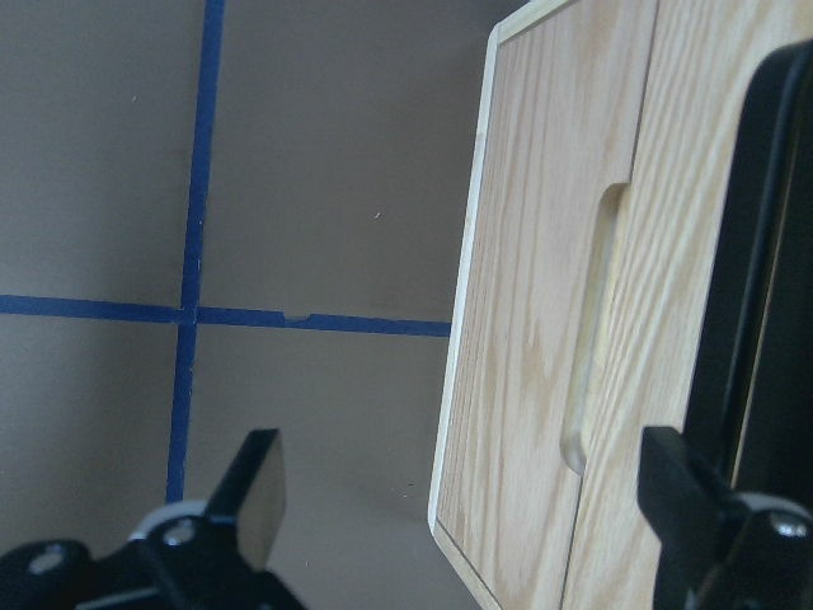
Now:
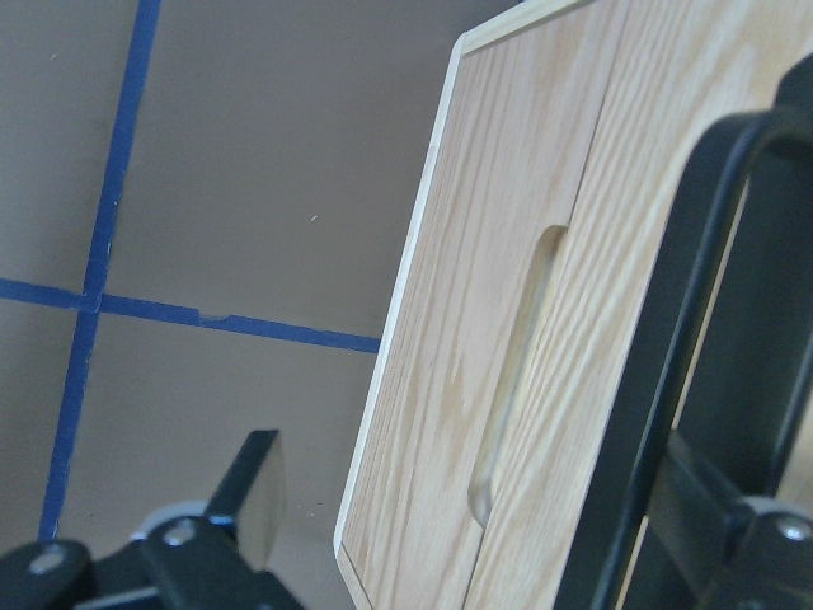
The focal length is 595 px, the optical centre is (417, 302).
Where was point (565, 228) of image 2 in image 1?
[627, 184]
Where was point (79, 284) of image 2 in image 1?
[176, 299]
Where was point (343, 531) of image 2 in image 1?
[437, 507]
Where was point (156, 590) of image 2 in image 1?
on the gripper
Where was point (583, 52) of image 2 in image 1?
[623, 20]
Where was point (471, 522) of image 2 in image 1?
[567, 472]
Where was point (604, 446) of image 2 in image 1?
[699, 359]
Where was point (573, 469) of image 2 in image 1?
[664, 402]
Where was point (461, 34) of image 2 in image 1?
[495, 25]
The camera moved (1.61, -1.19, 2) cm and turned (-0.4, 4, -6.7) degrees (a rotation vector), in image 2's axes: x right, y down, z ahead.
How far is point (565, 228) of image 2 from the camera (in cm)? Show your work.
Match in image 1: (627, 184)
Lens distortion: small
With the camera's turn undone = (627, 184) rotated by (0.4, -4, 6.7) degrees = (594, 205)
Parallax in x = 594 - 565 = 29 px
Pixels from centre = 594 - 417 = 177 px
Depth = (focal length · move right - pixels from centre · move ahead) / parallax = (595 · 1.61 - 177 · 2) / 29 = (957.95 - 354) / 29 = 603.95 / 29 = 20.8 cm
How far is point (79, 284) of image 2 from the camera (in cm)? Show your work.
Match in image 1: (176, 299)
Lens distortion: small
With the camera's turn undone = (176, 299) rotated by (0.4, -4, 6.7) degrees = (129, 263)
Parallax in x = 129 - 79 = 50 px
Pixels from centre = 129 - 417 = -288 px
Depth = (focal length · move right - pixels from centre · move ahead) / parallax = (595 · 1.61 - (-288) · 2) / 50 = (957.95 - (-576)) / 50 = 1533.95 / 50 = 30.7 cm
